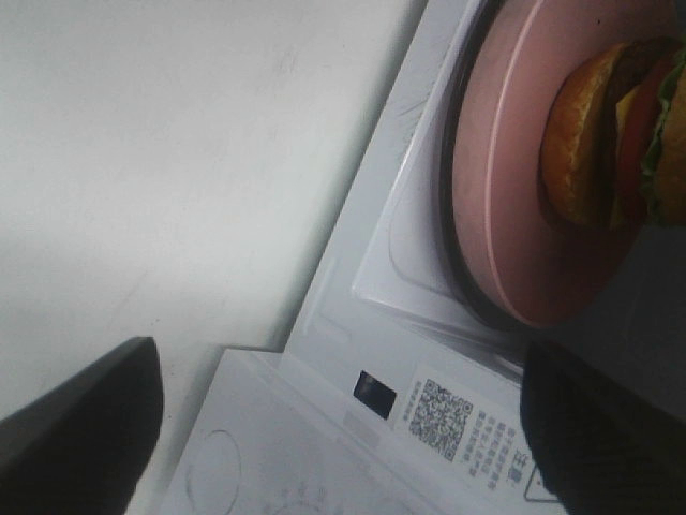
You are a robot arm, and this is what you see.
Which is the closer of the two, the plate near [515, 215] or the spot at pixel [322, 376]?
spot at pixel [322, 376]
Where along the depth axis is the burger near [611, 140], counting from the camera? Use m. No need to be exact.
0.29
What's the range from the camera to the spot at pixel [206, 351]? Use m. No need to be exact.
0.27
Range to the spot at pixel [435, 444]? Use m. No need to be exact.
0.19
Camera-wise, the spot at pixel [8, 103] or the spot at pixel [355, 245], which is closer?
spot at pixel [8, 103]
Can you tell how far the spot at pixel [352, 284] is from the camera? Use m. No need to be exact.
0.25
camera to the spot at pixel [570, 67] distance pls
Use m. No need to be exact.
0.31
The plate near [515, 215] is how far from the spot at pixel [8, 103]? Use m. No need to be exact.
0.25
